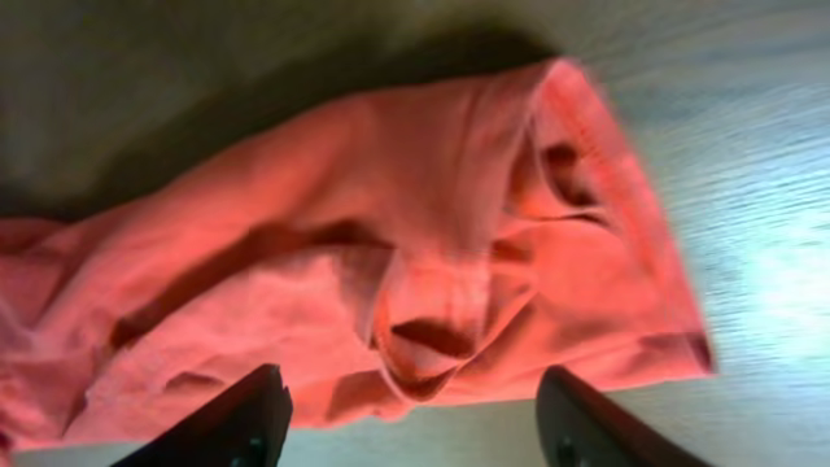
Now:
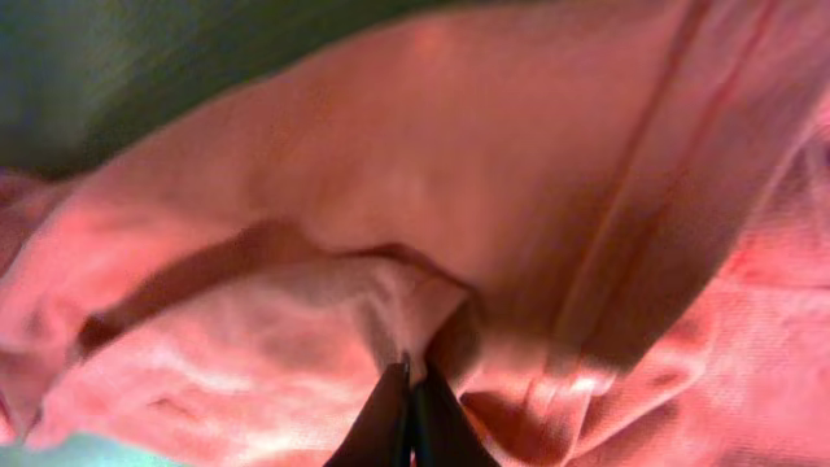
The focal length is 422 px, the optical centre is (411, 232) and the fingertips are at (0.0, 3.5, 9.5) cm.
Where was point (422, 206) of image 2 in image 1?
[364, 202]
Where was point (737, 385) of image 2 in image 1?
[562, 289]
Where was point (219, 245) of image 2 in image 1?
[228, 248]
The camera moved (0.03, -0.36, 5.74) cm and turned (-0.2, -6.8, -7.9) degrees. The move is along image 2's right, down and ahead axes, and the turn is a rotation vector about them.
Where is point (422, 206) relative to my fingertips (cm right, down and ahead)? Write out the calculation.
Same point in image 1: (364, 202)
Lens distortion: small
Corrected for the turn = (364, 202) rotated by (0.2, 6.8, 7.9) degrees = (419, 198)
Parallax in y = 198 − 206 = -8 px, too small to triangulate
Estimated depth ≈ 9.9 cm
Right of the camera = (x − centre x) × depth / focal length = (422 − 411) × 9.9 / 422 = 0.3 cm
Down from the camera = (y − centre y) × depth / focal length = (206 − 232) × 9.9 / 422 = -0.6 cm
Offset = (right, down, depth) − fingertips = (0.3, -0.6, 9.9) − (0.0, 3.5, 9.5) = (0.3, -4.1, 0.4) cm
Between the fingers? no
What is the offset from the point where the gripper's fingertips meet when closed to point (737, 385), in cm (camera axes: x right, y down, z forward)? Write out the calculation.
Same point in image 1: (562, 289)
Lens distortion: small
Corrected for the turn = (562, 289) rotated by (0.2, 6.8, 7.9) degrees = (611, 315)
Parallax in x = 611 − 737 = -126 px
Pixels from centre = 611 − 411 = 200 px
Depth = (focal length × move right − pixels from centre × move ahead) / parallax = (422 × 0.03 − 200 × 5.74) / (-126) = (12.66 − 1148) / (-126) = -1135.34 / (-126) = 9.0 cm
Right of the camera = (x − centre x) × depth / focal length = (737 − 411) × 9.0 / 422 = 7.0 cm
Down from the camera = (y − centre y) × depth / focal length = (385 − 232) × 9.0 / 422 = 3.3 cm
Offset = (right, down, depth) − fingertips = (7.0, 3.3, 9.0) − (0.0, 3.5, 9.5) = (7.0, -0.2, -0.5) cm
Between the fingers? no
